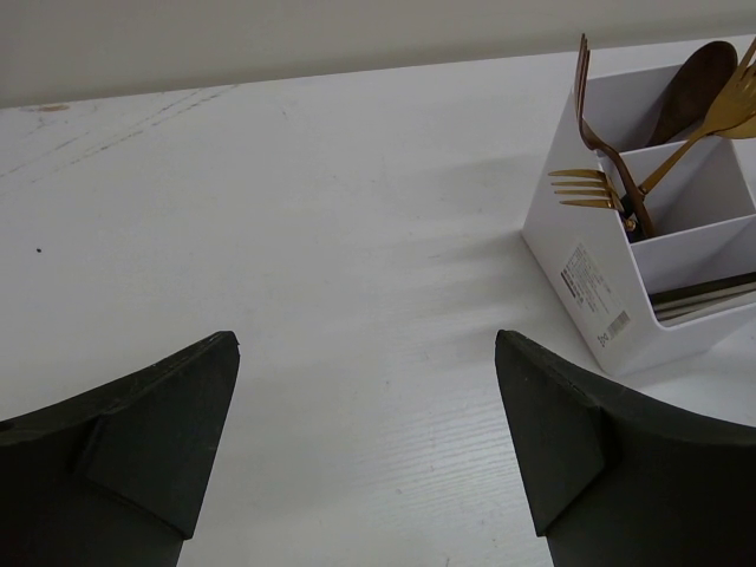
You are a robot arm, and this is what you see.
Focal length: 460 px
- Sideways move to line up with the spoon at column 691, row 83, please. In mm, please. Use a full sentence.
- The side offset from the fingertips to the spoon at column 691, row 83 works out to 203 mm to the right.
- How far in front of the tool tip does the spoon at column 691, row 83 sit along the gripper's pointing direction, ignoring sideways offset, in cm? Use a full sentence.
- The approach depth from the fingertips to the spoon at column 691, row 83 is about 20.2 cm.
